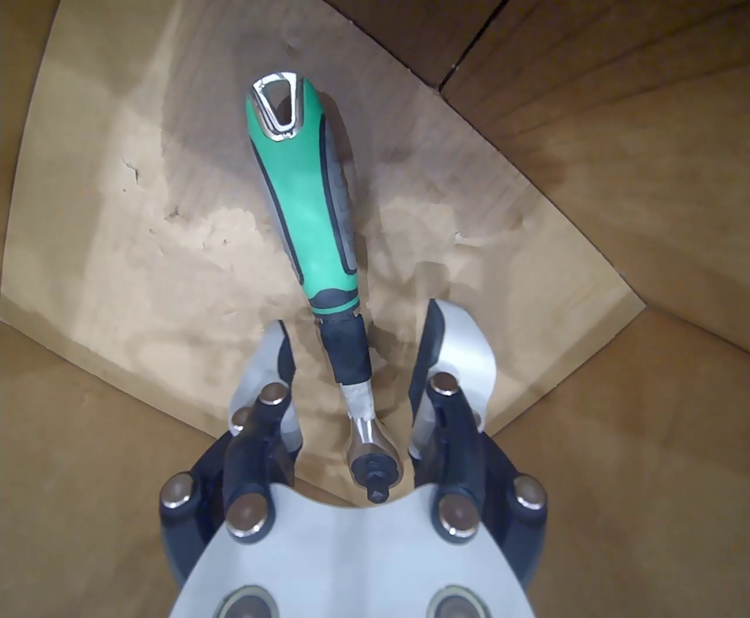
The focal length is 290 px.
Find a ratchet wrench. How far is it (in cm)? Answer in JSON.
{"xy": [304, 200], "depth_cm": 10.0}
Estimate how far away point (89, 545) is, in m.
0.112
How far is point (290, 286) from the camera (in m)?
0.141
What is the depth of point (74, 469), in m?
0.129
